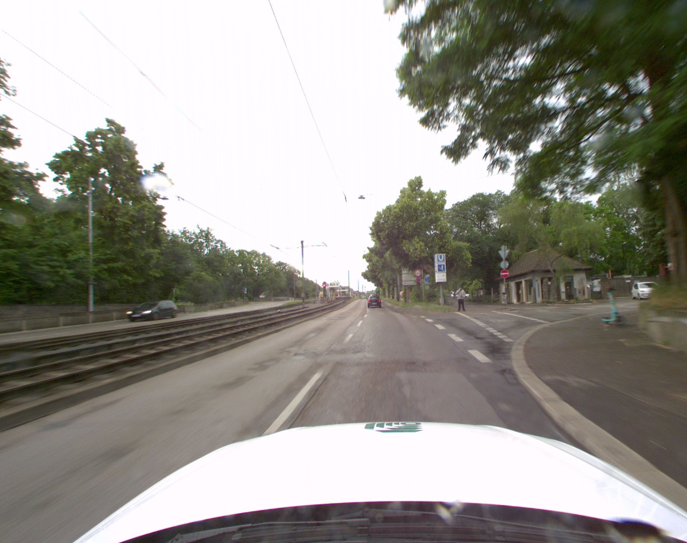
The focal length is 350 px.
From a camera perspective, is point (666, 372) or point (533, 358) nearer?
point (666, 372)

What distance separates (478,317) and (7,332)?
79.3ft

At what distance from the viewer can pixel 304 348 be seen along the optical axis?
9.60 meters

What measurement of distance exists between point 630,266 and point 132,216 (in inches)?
2395

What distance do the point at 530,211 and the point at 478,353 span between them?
25387 millimetres

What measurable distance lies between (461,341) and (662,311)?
4740 mm

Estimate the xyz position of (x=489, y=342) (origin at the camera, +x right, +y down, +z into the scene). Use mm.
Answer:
(4210, 1988, 9304)

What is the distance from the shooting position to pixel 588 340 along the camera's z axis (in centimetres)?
810

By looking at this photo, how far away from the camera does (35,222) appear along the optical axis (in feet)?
87.6

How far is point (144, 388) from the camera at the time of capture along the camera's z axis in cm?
600

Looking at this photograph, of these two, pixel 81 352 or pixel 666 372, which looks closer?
pixel 666 372

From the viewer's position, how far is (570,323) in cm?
1121

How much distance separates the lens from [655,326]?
717 centimetres

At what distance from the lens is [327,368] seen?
691 centimetres

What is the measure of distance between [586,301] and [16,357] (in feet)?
106

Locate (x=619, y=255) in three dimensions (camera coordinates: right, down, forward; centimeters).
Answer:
(4837, -287, 5464)

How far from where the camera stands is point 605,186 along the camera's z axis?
6.02m

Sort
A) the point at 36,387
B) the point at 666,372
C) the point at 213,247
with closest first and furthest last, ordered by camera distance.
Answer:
1. the point at 666,372
2. the point at 36,387
3. the point at 213,247

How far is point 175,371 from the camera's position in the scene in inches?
281

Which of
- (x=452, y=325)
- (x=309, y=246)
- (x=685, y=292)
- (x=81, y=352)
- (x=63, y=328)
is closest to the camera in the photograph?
(x=685, y=292)

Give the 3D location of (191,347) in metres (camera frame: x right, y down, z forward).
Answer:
(-4.01, 2.07, 9.93)

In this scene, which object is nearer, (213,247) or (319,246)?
(319,246)

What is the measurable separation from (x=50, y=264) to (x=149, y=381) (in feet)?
81.8
